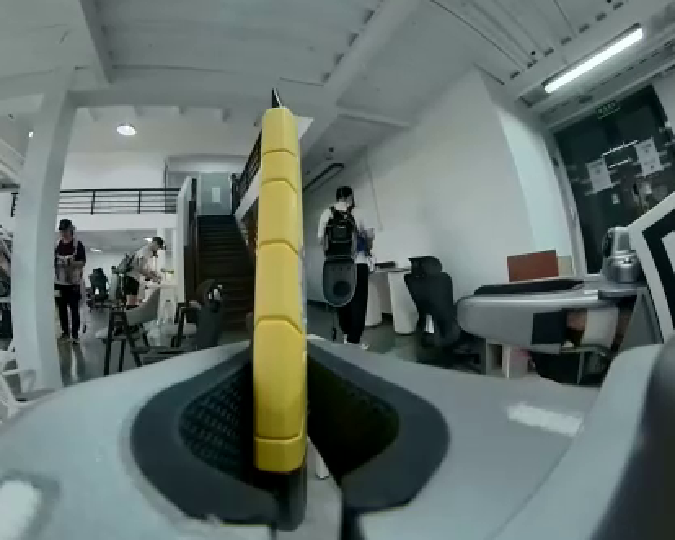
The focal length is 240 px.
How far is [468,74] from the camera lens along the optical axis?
193.9 centimetres

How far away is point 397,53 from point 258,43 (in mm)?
1199

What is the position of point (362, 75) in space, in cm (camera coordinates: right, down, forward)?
(33.0, -178.2, 189.7)

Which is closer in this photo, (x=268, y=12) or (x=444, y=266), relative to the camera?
(x=268, y=12)

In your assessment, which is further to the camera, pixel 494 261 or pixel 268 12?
pixel 494 261

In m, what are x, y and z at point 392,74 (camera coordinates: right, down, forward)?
(0.625, -1.816, 1.928)

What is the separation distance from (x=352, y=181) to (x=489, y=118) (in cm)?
226.0

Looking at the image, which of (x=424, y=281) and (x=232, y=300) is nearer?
(x=424, y=281)

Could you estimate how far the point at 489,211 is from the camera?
7.335 feet

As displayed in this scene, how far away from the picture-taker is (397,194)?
3173mm

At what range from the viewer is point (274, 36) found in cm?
126.0

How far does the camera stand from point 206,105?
1551 millimetres

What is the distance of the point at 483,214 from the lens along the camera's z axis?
7.539ft

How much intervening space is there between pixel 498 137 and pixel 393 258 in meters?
1.928

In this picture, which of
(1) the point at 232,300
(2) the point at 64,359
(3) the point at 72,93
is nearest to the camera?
(3) the point at 72,93

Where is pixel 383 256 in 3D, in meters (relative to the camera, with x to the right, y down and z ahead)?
(0.665, -0.178, 3.589)

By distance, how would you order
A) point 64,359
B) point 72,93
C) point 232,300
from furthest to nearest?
point 232,300 → point 64,359 → point 72,93

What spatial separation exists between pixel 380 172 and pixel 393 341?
219.4 centimetres

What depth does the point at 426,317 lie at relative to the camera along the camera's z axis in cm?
226.7

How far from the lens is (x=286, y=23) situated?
1165 millimetres

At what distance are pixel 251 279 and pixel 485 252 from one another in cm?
378.6

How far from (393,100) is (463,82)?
0.774m

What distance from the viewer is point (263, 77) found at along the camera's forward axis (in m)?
1.653
